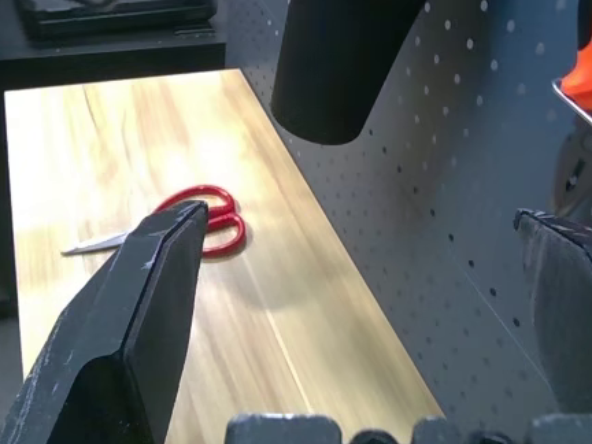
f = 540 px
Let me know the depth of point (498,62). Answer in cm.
Around 30.3 centimetres.
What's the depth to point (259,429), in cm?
Around 6.1 centimetres.
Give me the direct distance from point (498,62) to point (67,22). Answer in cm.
Around 84.1 centimetres.
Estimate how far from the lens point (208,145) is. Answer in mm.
Around 632 millimetres.
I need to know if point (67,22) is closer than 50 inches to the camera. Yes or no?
Yes.
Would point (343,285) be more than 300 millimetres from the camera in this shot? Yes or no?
Yes.
